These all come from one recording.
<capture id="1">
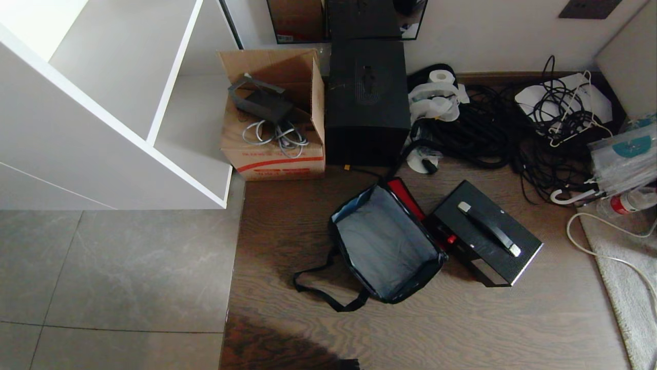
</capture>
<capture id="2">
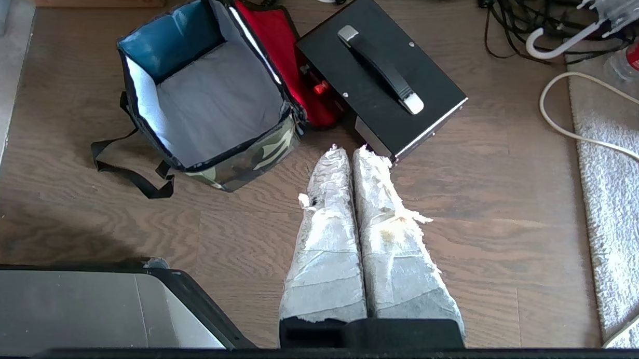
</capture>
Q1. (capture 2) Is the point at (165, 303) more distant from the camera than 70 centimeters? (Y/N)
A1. N

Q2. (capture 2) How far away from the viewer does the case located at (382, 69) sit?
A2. 55.1 centimeters

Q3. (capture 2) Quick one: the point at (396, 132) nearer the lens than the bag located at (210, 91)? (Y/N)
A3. Y

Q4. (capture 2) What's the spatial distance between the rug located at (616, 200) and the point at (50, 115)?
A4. 120.4 centimeters

